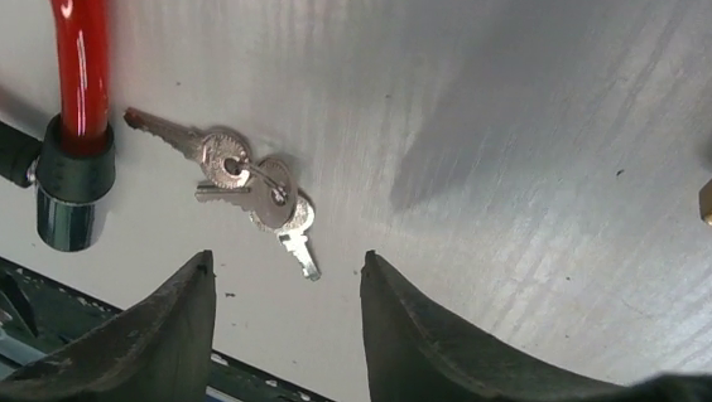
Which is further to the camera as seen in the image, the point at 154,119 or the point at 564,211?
the point at 154,119

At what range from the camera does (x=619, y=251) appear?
13.8 centimetres

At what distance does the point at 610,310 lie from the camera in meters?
0.154

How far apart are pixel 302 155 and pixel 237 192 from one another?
2.9 centimetres

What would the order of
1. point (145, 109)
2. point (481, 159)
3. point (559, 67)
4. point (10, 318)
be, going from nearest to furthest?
point (559, 67) < point (481, 159) < point (145, 109) < point (10, 318)

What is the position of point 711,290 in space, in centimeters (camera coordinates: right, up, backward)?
(8.3, -2.1, -13.8)

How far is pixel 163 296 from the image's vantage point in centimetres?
10.5

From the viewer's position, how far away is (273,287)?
0.207m

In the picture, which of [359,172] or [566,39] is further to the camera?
[359,172]

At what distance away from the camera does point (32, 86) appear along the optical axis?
6.59 inches

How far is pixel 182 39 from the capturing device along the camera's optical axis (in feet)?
0.440

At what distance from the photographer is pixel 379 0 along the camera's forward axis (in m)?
0.111

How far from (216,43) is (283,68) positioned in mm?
18

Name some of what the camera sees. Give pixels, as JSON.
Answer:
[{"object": "ring", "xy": [249, 183]}, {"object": "red cable", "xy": [71, 10]}]

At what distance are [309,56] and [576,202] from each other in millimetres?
70

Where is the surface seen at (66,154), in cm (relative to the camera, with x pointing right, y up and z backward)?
(-8.6, 1.4, -15.2)

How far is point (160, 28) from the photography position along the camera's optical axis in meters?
0.134

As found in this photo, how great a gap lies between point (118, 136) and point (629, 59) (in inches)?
5.68
